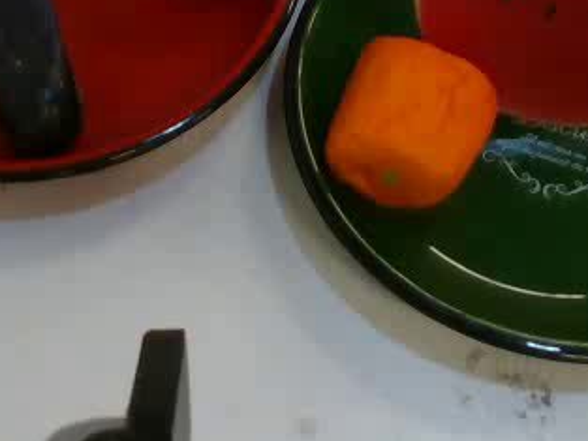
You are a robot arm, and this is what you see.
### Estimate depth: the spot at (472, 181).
about 48.1 cm

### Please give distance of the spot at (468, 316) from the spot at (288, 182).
about 9.9 cm

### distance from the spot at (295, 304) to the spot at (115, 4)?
about 16.4 cm

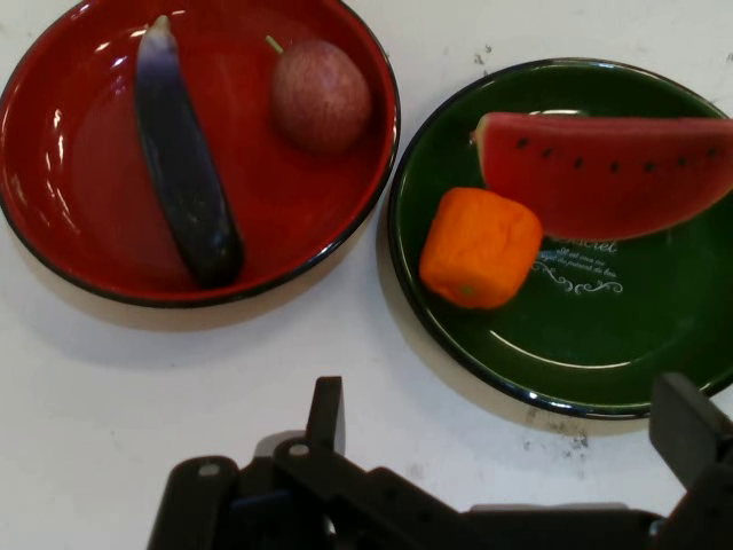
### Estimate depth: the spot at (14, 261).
about 42.4 cm

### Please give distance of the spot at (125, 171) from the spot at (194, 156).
about 6.8 cm

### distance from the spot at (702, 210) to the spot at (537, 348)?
about 12.0 cm

